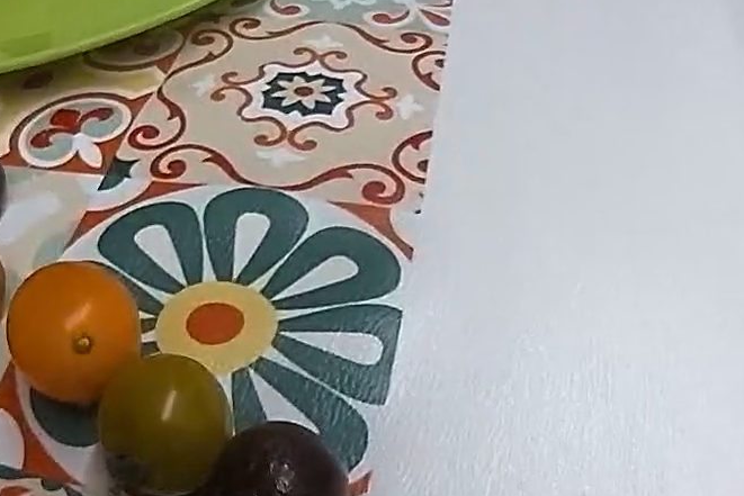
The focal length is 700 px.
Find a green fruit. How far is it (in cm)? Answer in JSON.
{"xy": [164, 424], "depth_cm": 12.8}
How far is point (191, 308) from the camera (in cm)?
16.9
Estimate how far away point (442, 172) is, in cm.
19.3
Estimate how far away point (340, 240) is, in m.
0.180
